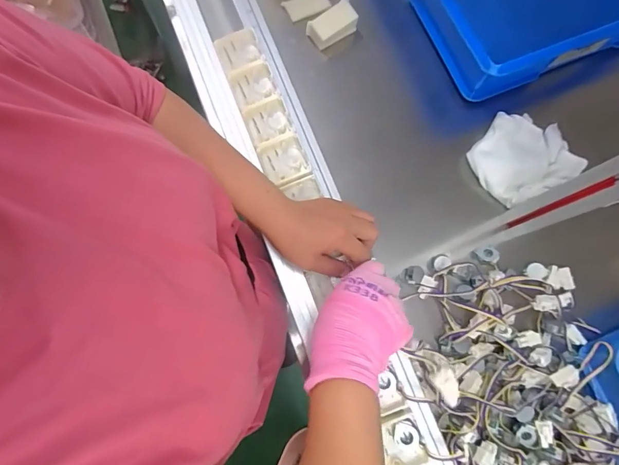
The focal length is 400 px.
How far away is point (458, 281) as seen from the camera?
60.2 centimetres

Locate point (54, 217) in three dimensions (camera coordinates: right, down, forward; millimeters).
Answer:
(-143, -8, 224)

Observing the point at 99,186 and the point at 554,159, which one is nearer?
the point at 99,186

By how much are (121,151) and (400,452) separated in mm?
380

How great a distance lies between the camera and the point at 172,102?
0.41 m

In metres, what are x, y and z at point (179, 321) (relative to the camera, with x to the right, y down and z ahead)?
(-0.087, 0.059, 0.267)

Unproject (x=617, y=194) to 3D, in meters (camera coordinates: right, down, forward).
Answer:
(0.312, -0.038, 0.406)

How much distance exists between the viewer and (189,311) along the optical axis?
0.28m

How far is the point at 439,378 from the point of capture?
1.183ft

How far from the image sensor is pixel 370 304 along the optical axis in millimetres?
350

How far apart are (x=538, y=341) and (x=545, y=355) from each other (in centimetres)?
1.8

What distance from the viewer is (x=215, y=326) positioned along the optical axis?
0.961 feet

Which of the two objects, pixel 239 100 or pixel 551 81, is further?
pixel 551 81

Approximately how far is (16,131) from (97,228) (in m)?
0.07

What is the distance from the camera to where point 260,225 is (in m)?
0.41

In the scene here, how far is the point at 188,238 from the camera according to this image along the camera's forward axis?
297 mm

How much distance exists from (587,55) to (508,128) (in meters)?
0.23

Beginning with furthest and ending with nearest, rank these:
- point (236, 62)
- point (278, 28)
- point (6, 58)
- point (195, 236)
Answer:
point (278, 28) > point (236, 62) > point (195, 236) > point (6, 58)

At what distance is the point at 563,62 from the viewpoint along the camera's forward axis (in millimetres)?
659

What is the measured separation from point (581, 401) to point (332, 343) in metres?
0.43

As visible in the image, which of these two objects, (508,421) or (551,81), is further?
(551,81)

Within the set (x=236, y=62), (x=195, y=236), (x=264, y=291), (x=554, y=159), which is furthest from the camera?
(x=554, y=159)

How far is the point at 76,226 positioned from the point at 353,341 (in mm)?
215
